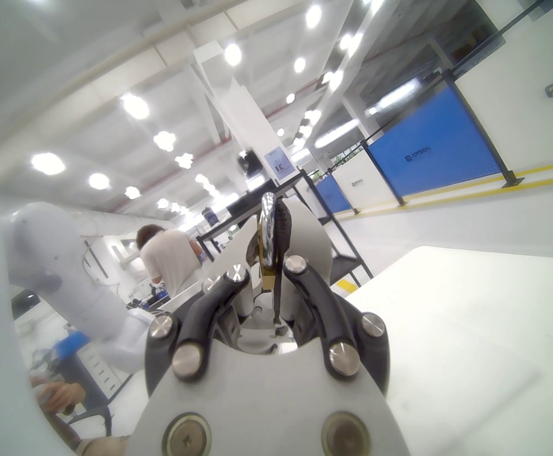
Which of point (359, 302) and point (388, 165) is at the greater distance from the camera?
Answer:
point (388, 165)
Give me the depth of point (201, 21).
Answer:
8.7 ft
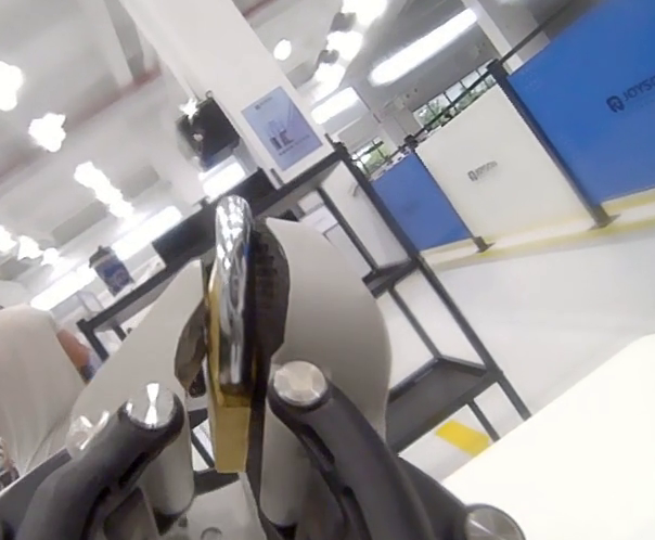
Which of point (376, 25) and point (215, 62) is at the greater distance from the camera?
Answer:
point (376, 25)
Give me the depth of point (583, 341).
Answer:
7.3 ft
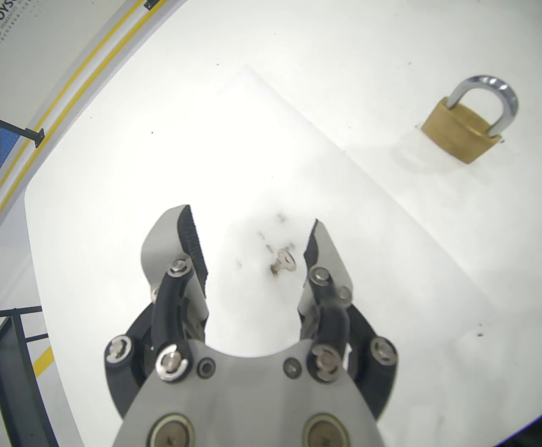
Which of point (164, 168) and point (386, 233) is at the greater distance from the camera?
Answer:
point (164, 168)
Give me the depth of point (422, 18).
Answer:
0.5 ft
